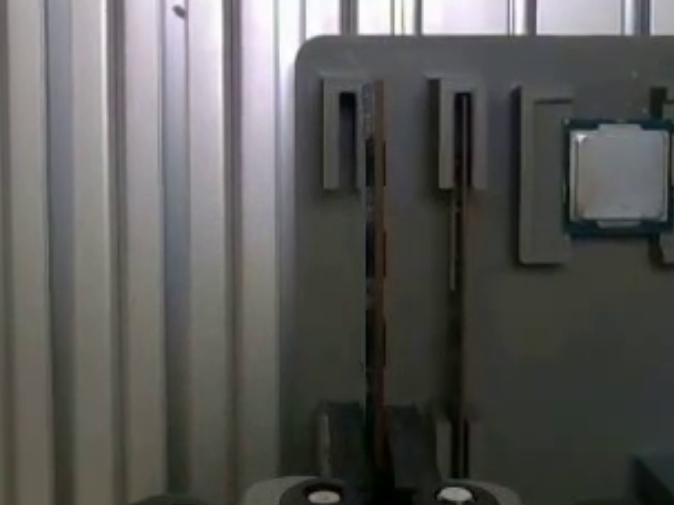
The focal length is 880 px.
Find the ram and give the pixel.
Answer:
[375,282]

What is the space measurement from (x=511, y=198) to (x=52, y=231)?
156 millimetres

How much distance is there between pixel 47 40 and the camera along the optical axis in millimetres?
289

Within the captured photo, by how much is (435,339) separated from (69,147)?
14.0 cm

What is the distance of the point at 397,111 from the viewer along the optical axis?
287 millimetres

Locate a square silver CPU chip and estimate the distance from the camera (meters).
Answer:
(619, 173), 0.282 meters

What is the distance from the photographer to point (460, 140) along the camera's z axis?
0.902ft

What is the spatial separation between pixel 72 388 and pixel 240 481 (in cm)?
6.7

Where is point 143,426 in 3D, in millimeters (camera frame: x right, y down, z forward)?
(-68, 60, 310)

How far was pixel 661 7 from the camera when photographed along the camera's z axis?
0.293m

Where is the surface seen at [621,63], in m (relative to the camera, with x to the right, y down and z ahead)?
(0.094, -0.063, 0.288)

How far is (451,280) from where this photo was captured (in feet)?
0.965

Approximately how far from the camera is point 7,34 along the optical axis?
0.942 ft

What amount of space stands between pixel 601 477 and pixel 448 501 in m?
0.207

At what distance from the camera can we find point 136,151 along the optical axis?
11.62 inches

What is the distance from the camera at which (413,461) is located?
139 mm
